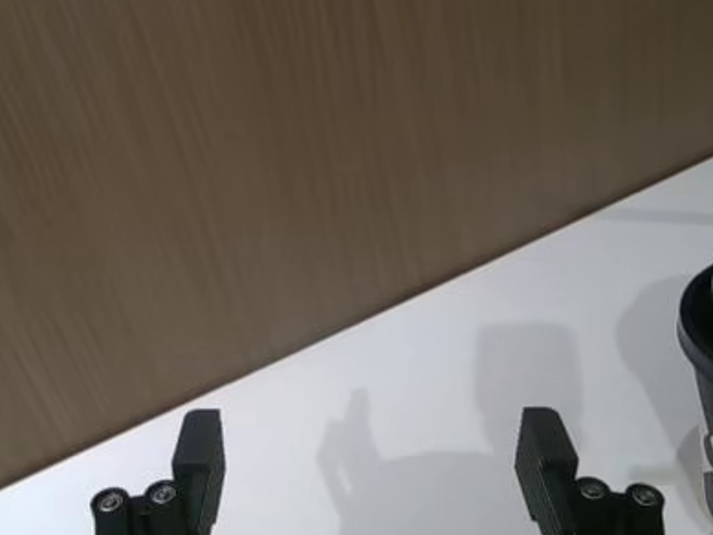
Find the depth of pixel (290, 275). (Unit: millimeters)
approx. 409 millimeters
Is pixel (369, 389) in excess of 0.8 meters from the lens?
nope
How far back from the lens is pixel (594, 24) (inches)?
approx. 17.7 inches
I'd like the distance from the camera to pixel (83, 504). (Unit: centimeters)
approx. 34.7 centimeters
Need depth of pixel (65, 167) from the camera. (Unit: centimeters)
approx. 33.1 centimeters
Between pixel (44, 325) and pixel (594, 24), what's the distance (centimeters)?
approx. 36.3 centimeters
